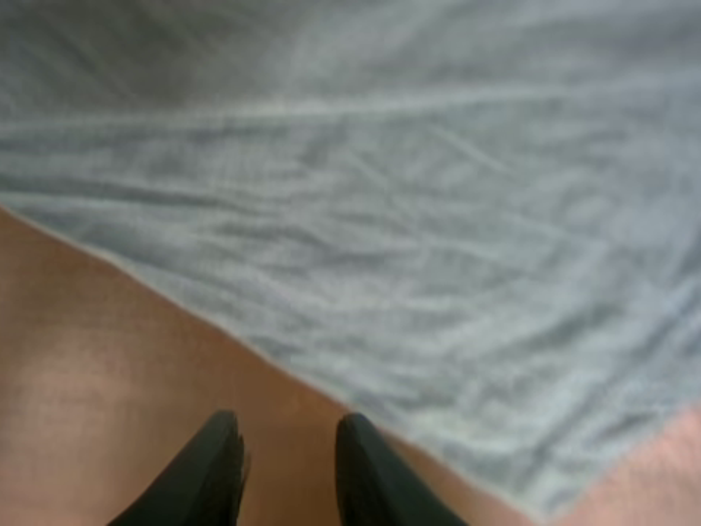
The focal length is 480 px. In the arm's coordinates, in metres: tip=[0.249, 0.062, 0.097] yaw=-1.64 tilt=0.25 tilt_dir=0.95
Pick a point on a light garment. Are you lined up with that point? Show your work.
Light garment: pixel (428, 184)
Spot straight below the gripper: (343, 273)
Offset right in the image ≈ 0.031 m
Offset up in the image ≈ 0.037 m
Image right, in the arm's axes = (cos(yaw), sin(yaw)) = (cos(-1.64), sin(-1.64)) = (-0.069, -0.998)
Image up, in the arm's axes = (-sin(yaw), cos(yaw)) = (0.998, -0.069)
Move = offset right × image right + offset up × image up = 0.031 × (-0.069, -0.998) + 0.037 × (0.998, -0.069) = (0.035, -0.033) m
Target = tip + move = (0.249, 0.062) + (0.035, -0.033) = (0.284, 0.029) m
Distance to move = √(0.035² + (-0.033)²) = 0.048 m
Lined up (within 0.02 m)? 0.048 ≥ 0.02, so no
